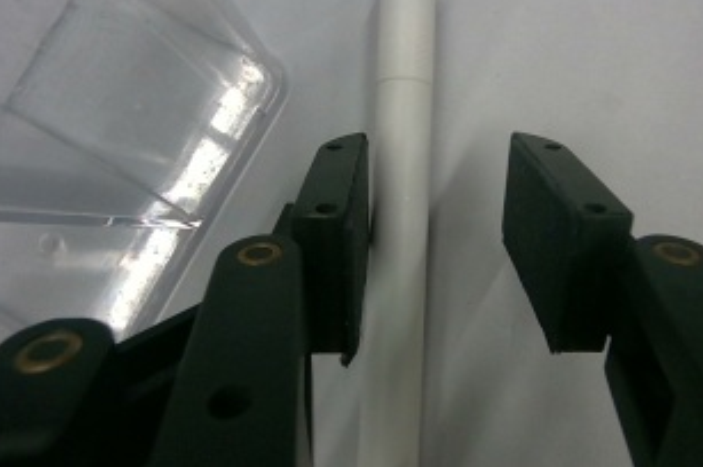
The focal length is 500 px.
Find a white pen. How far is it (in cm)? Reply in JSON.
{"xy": [390, 360], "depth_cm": 10.4}
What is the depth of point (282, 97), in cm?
12.2
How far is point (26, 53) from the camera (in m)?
0.125
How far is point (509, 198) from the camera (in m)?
0.101
